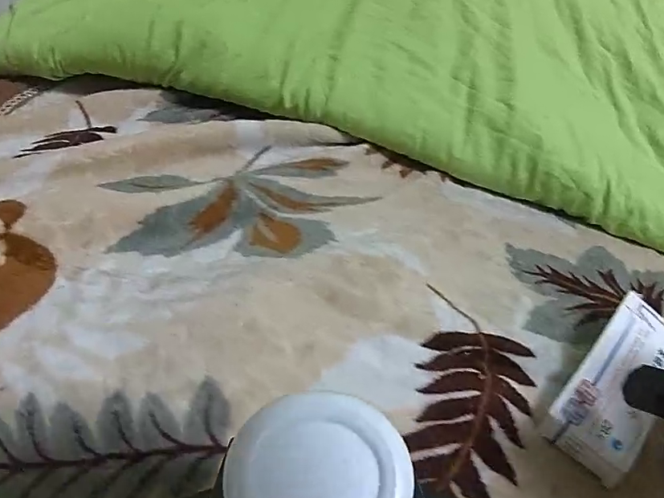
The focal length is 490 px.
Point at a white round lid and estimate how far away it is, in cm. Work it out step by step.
Pixel: (317, 485)
Edge pixels: (222, 484), (414, 484)
Apparent size = 414 − 222 = 192 px
Real size ≈ 3.0 cm
Depth = focal length × real size ÷ apparent size = 490 × 3.0 ÷ 192 = 7.7 cm
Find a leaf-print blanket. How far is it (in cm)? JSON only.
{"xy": [80, 288], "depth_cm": 22.8}
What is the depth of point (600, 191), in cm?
34.6
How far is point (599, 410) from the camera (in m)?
0.21
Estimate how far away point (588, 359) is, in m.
0.22
